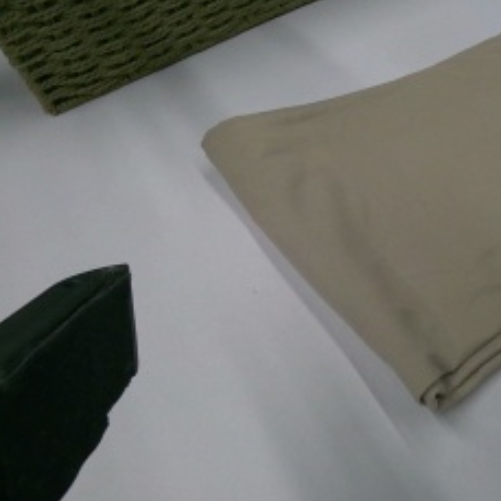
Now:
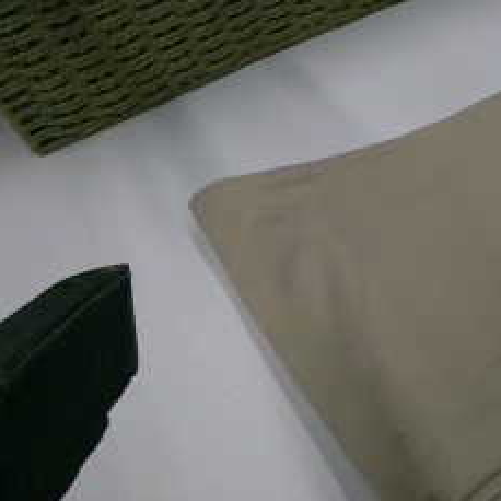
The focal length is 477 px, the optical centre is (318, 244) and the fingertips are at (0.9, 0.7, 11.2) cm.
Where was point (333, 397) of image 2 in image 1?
[342, 289]
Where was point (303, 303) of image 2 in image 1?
[311, 214]
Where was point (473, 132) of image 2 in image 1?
[458, 75]
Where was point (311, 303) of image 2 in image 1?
[319, 214]
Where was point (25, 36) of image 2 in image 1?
out of view
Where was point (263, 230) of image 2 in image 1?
[272, 158]
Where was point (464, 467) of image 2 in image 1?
[460, 337]
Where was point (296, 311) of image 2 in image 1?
[306, 221]
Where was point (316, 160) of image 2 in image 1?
[317, 101]
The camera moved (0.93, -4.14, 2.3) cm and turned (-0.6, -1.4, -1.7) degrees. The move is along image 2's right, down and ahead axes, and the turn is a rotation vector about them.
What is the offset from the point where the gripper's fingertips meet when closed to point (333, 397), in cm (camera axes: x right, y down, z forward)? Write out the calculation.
In image 1: (342, 289)
Lens distortion: small
With the camera's turn undone = (342, 289) rotated by (0.6, 1.4, 1.7) degrees = (352, 285)
Shift in y = 285 - 397 = -112 px
Pixels from centre = 285 - 244 = 41 px
Depth = (focal length * move down - pixels from centre * move ahead) / shift = (477 * (-4.14) - 41 * 2.3) / (-112) = (-1974.78 - 94.3) / (-112) = -2069.08 / (-112) = 18.5 cm
Right of the camera = (x - centre x) * depth / focal length = (333 - 318) * 18.5 / 477 = 0.6 cm
Down from the camera = (y - centre y) * depth / focal length = (397 - 244) * 18.5 / 477 = 5.9 cm
From the fingertips = (right, down, depth) - fingertips = (0.6, 5.9, 18.5) - (0.9, 0.7, 11.2) = (-0.3, 5.2, 7.3) cm
Between the fingers? no
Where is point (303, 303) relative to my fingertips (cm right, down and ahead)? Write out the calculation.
In image 1: (311, 214)
Lens distortion: small
With the camera's turn undone = (311, 214) rotated by (0.6, 1.4, 1.7) degrees = (324, 209)
Shift in y = 209 - 303 = -94 px
Pixels from centre = 209 - 244 = -35 px
Depth = (focal length * move down - pixels from centre * move ahead) / shift = (477 * (-4.14) - (-35) * 2.3) / (-94) = (-1974.78 - (-80.5)) / (-94) = -1894.28 / (-94) = 20.2 cm
Right of the camera = (x - centre x) * depth / focal length = (303 - 318) * 20.2 / 477 = -0.6 cm
Down from the camera = (y - centre y) * depth / focal length = (303 - 244) * 20.2 / 477 = 2.5 cm
From the fingertips = (right, down, depth) - fingertips = (-0.6, 2.5, 20.2) - (0.9, 0.7, 11.2) = (-1.5, 1.8, 9.0) cm
Between the fingers? no
